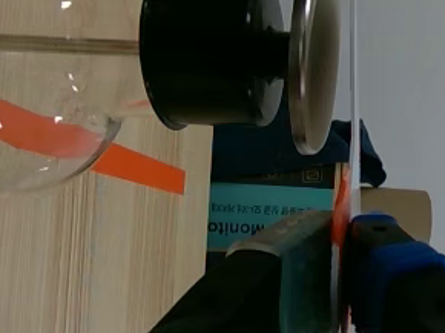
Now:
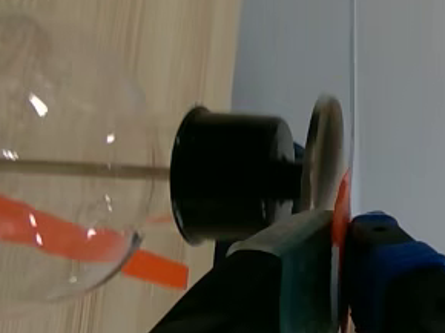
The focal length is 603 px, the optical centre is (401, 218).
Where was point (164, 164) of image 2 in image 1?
[133, 36]
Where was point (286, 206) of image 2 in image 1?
[275, 86]
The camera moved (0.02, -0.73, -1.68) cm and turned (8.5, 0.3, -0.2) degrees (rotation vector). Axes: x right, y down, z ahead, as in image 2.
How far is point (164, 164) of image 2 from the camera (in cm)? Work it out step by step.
Same point in image 1: (133, 36)
Lens distortion: small
Without the rotation = (133, 36) rotated by (-8.5, -0.3, 0.2) degrees = (139, 129)
Parallax in y = 129 − 164 = -35 px
Pixels from centre = 129 − 218 = -89 px
Depth = (focal length × move down − pixels from centre × move ahead) / parallax = (603 × (-0.73) − (-89) × (-1.68)) / (-35) = (-440.19 − 149.52) / (-35) = -589.71 / (-35) = 16.8 cm
